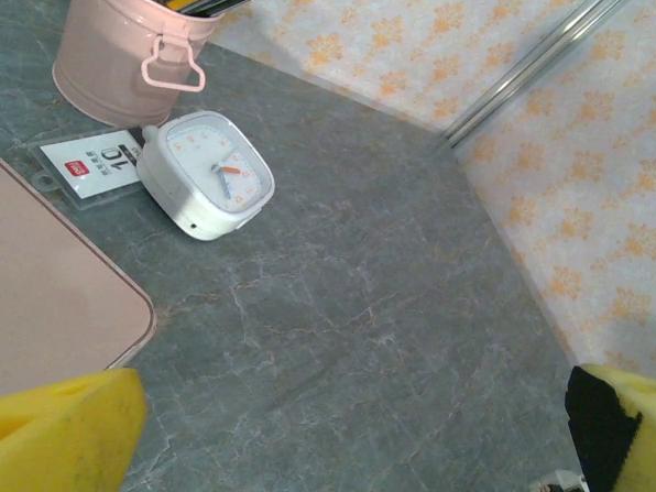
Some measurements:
If you cut out the white square clock and the small card located at (94, 162) and pasted them in a row reversing their left-to-right order, which would be leftmost, the white square clock or the small card located at (94, 162)? Return JSON.
=> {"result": "the white square clock"}
Suppose the frame gets spun around a half turn. Would the white square clock then be to the left or right of the small card located at (94, 162)? Return JSON.
=> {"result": "left"}
